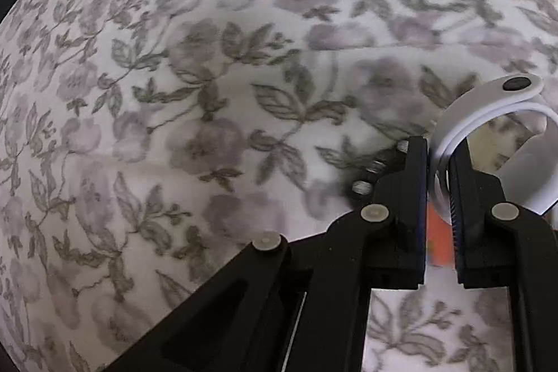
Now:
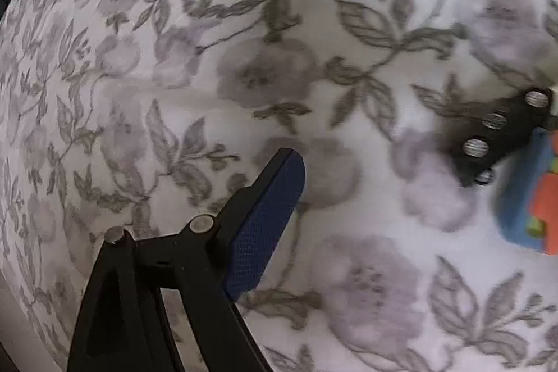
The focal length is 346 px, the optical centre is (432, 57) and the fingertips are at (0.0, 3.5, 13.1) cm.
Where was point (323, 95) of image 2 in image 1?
[250, 160]
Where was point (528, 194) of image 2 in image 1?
[421, 221]
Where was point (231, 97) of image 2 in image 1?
[180, 166]
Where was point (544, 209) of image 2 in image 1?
[433, 231]
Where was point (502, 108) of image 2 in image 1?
[380, 156]
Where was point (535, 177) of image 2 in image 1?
[425, 207]
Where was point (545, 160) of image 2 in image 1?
[430, 193]
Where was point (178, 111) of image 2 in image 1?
[138, 179]
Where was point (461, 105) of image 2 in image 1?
[355, 159]
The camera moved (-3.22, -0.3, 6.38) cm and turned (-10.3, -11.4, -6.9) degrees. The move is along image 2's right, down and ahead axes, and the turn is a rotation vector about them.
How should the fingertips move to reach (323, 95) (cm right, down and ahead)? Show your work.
Same point in image 1: (250, 160)
Lens distortion: too large to triangulate
Depth by eye ≈ 20.9 cm
Right of the camera ≈ -6.9 cm
Down from the camera ≈ 2.4 cm
From the fingertips = (right, down, depth) - fingertips = (-6.9, 2.4, 20.9) - (0.0, 3.5, 13.1) = (-6.9, -1.1, 7.8) cm
Between the fingers? no
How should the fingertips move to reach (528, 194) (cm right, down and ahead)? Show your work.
Same point in image 1: (421, 221)
Lens distortion: too large to triangulate
Depth by eye ≈ 17.2 cm
Right of the camera ≈ 5.2 cm
Down from the camera ≈ 7.4 cm
From the fingertips = (right, down, depth) - fingertips = (5.2, 7.4, 17.2) - (0.0, 3.5, 13.1) = (5.2, 3.9, 4.1) cm
Between the fingers? no
